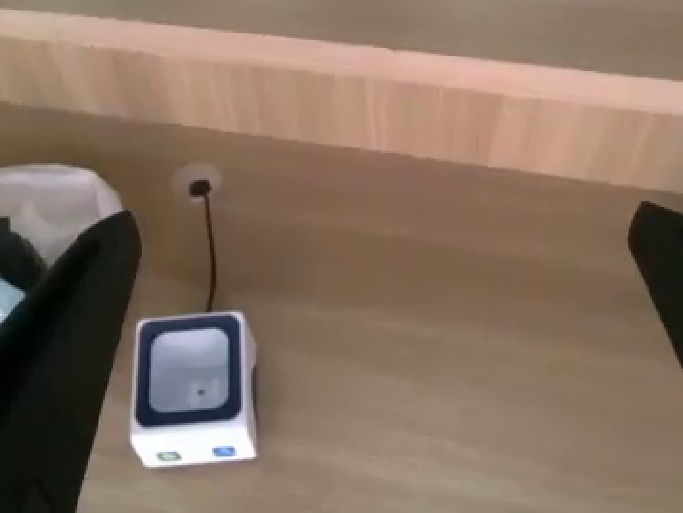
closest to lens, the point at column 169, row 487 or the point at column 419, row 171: The point at column 169, row 487.
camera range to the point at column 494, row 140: 26.6 inches.
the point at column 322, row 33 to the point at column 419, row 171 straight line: 11.7 inches.
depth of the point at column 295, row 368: 22.8 inches.
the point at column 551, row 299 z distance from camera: 24.4 inches.
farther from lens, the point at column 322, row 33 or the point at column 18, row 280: The point at column 18, row 280.
